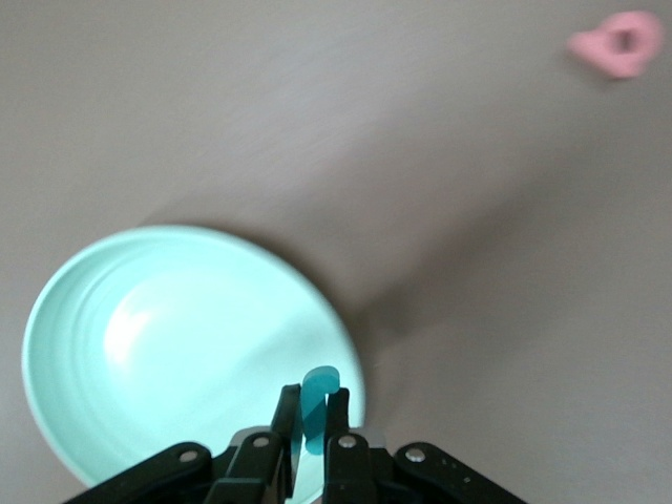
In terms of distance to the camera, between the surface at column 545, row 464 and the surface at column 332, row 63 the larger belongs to the surface at column 545, row 464.
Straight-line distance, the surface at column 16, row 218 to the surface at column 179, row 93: 127 mm.
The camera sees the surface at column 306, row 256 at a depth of 232 mm.
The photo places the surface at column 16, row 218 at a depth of 239 mm.
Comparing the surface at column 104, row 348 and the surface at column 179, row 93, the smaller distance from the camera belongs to the surface at column 179, row 93.
